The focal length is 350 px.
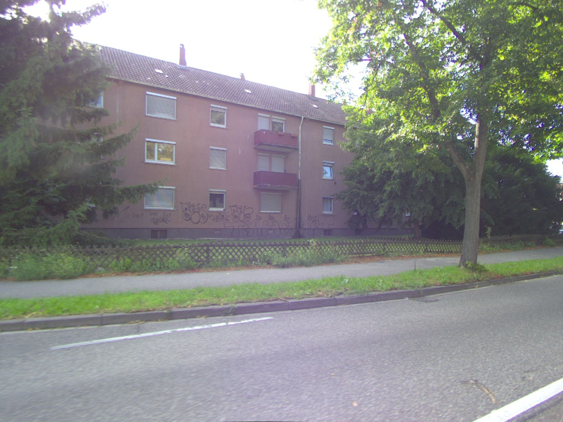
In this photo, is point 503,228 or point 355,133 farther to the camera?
point 503,228

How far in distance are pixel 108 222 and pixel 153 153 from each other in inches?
188

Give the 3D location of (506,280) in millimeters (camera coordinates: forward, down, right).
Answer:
(9357, 1741, 5871)

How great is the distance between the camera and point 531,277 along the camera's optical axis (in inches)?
381

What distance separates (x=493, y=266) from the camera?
32.2 feet

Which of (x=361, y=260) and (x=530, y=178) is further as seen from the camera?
(x=530, y=178)

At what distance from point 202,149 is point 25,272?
16091 millimetres

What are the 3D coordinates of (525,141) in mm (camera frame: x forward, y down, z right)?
(19973, -3693, 13566)

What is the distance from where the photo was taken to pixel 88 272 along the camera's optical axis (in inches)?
328

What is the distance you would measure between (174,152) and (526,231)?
23289 millimetres

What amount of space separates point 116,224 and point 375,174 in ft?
52.0

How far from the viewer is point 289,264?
10378 mm

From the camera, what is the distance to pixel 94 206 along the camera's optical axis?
12.6 metres

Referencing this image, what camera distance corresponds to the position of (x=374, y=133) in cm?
1057

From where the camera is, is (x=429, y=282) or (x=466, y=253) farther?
(x=466, y=253)

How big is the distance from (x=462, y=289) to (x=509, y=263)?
4252 millimetres

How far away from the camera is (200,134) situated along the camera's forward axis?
74.6 feet

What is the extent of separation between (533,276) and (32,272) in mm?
12837

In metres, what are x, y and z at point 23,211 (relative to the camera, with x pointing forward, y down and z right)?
(9.61, 0.01, -7.42)

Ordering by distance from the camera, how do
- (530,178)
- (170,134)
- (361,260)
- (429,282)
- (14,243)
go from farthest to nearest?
(530,178), (170,134), (361,260), (14,243), (429,282)

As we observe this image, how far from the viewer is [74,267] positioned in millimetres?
8037

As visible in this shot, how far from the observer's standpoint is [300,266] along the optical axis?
33.1ft

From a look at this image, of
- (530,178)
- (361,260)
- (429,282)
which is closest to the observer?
(429,282)
